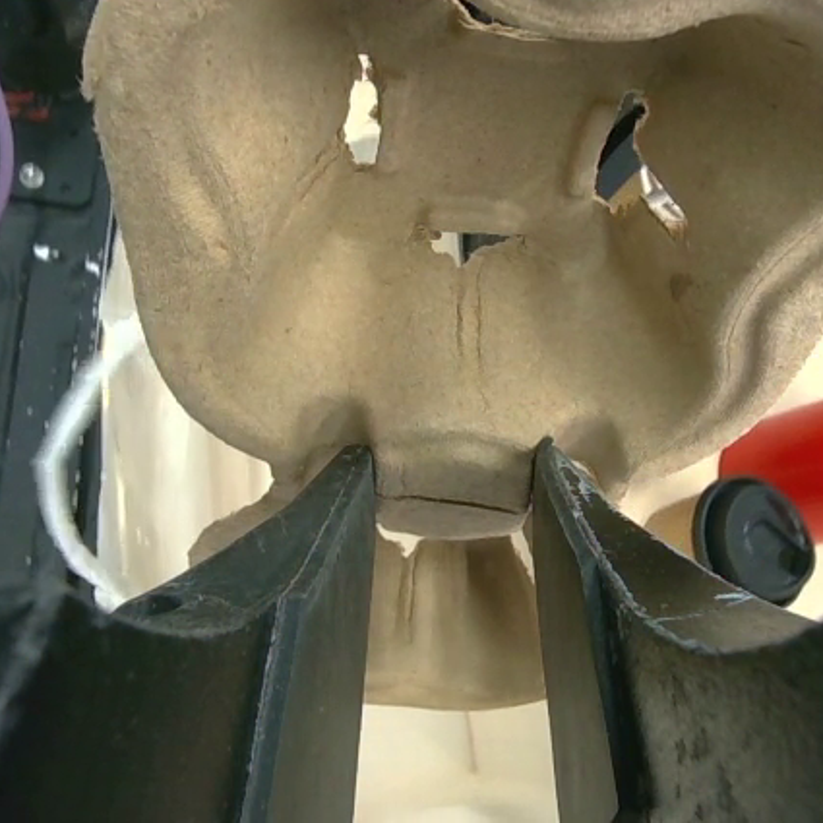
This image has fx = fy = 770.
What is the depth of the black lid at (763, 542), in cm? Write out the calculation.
Actual size ≈ 8.4 cm
Edge pixels: (698, 499), (809, 573)
Apparent size = √((809 - 698)² + (573 - 499)²) = 133 px
Distance from the camera = focal length · actual size / apparent size = 770 · 8.4 / 133 = 48.6 cm
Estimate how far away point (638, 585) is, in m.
0.08
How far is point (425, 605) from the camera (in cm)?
15.9
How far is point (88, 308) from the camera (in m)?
0.47
